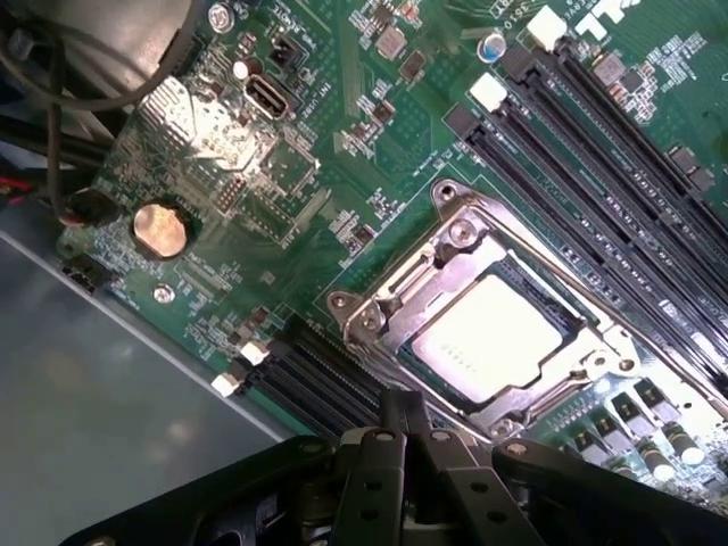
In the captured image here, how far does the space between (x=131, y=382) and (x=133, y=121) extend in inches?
3.92

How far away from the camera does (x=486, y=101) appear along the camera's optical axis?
11.9cm

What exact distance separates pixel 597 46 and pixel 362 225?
3.45 inches

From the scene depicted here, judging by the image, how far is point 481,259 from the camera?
0.148m

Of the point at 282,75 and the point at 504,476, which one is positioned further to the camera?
the point at 282,75

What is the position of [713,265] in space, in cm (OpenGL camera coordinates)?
(11.5, 0.4, -14.5)

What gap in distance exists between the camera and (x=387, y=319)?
162 mm

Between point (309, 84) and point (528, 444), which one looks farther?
point (309, 84)

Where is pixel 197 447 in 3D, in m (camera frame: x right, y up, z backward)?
(-0.067, -0.069, -0.180)

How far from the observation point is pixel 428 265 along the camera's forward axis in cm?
15.2

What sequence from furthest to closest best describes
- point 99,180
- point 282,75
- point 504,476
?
1. point 99,180
2. point 282,75
3. point 504,476

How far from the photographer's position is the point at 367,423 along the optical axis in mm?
185

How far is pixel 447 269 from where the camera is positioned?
151 mm

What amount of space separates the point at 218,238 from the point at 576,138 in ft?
0.405

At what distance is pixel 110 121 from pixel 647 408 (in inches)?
9.10

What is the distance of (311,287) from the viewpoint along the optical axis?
167mm

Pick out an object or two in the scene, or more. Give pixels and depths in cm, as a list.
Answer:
- cpu cover (454,239): 14.6 cm

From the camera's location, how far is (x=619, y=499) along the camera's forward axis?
3.20 inches
